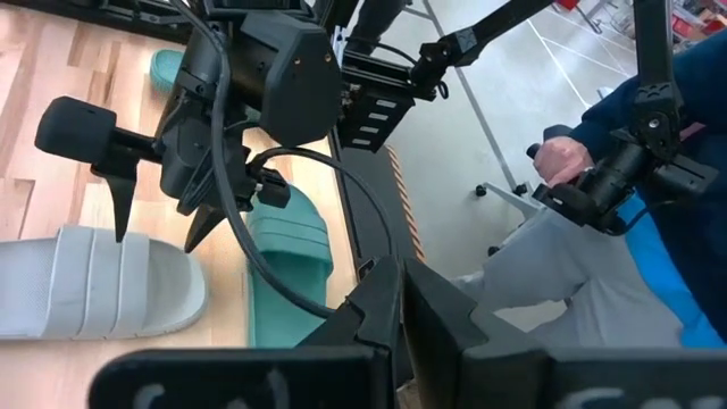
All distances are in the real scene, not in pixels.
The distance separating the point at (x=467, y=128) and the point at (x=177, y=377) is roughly 254.8 cm.
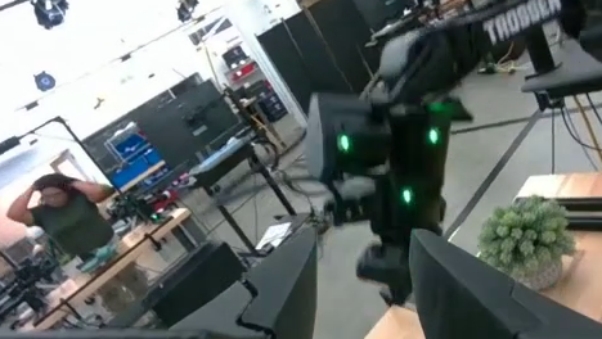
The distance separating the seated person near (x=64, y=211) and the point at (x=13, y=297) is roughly 63.5 cm.
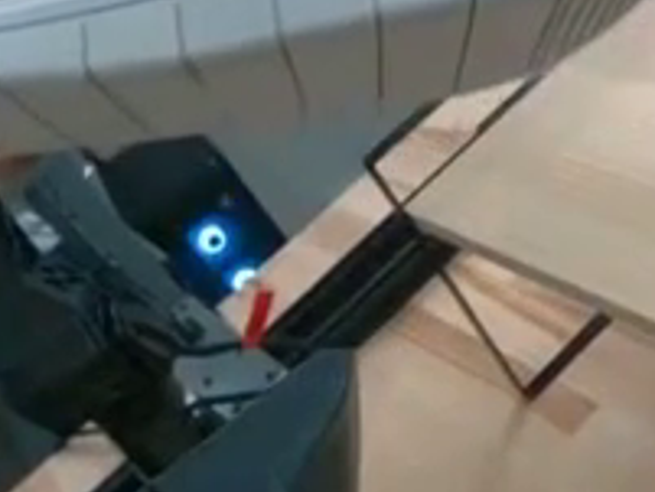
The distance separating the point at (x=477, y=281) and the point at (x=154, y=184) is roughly 146.8 cm.
